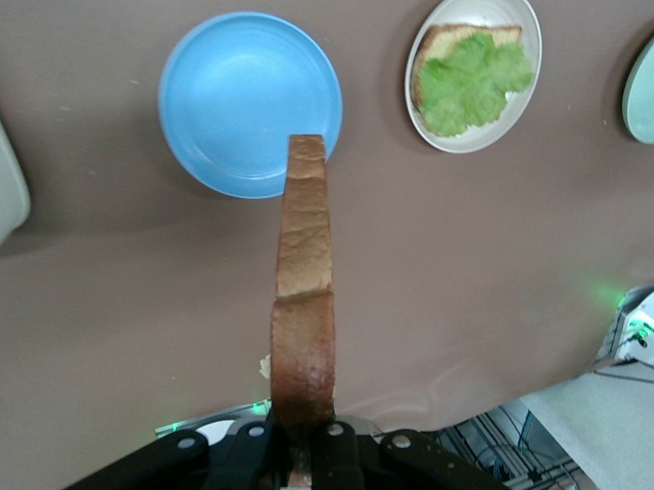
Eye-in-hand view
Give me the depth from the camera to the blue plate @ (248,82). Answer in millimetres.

about 440 mm

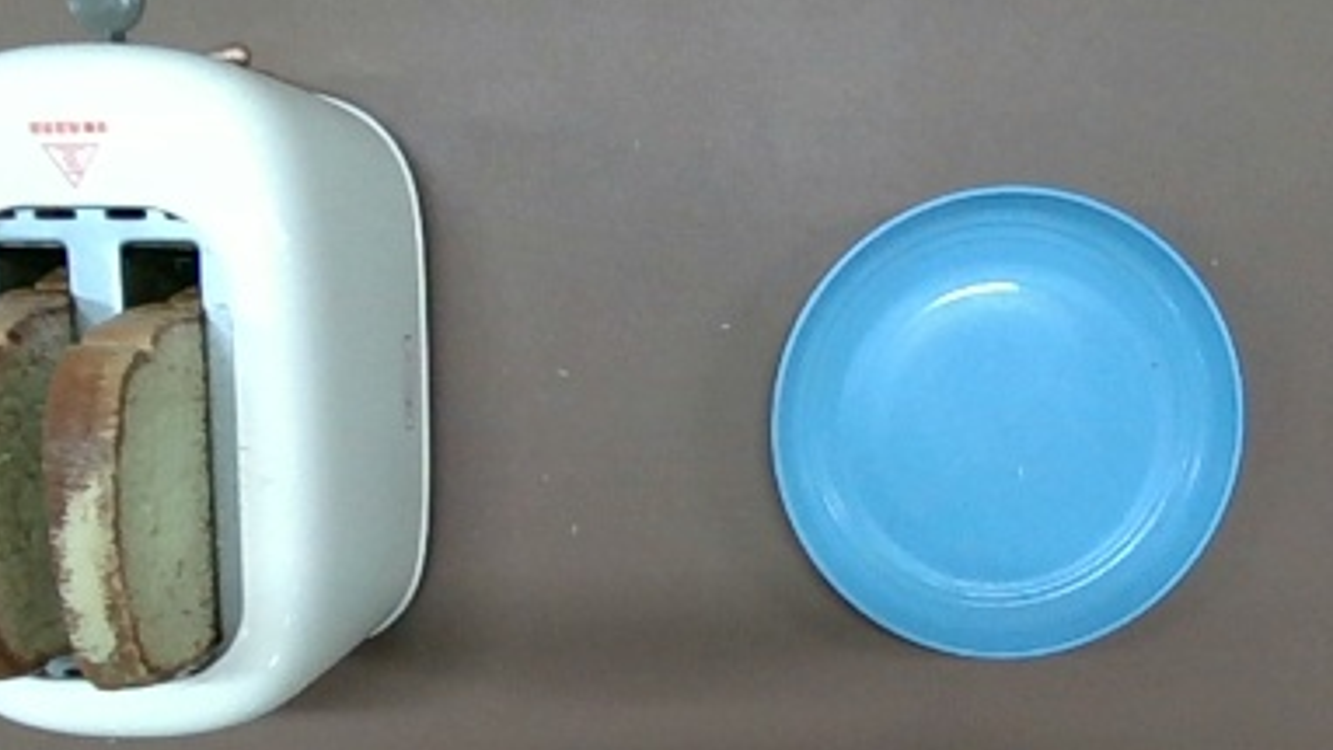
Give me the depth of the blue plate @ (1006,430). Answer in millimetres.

about 587 mm

